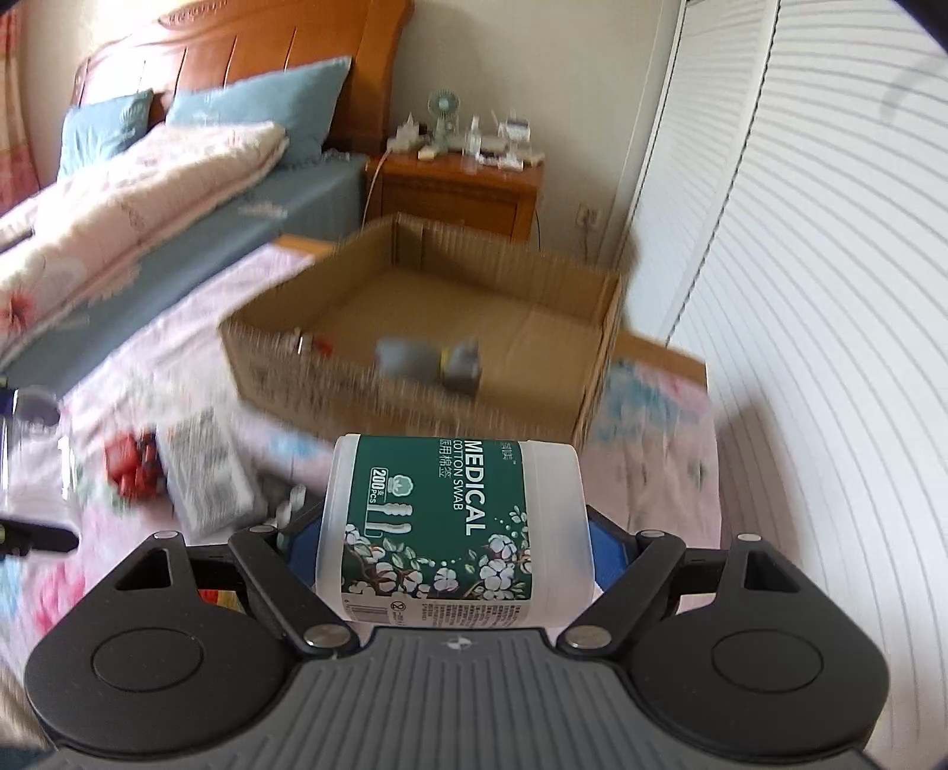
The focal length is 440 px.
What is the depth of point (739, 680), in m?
0.041
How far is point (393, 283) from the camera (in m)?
0.443
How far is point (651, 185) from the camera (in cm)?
111.8
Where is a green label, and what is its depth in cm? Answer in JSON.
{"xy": [436, 525], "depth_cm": 11.2}
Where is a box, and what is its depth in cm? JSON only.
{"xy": [541, 316], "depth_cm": 42.9}
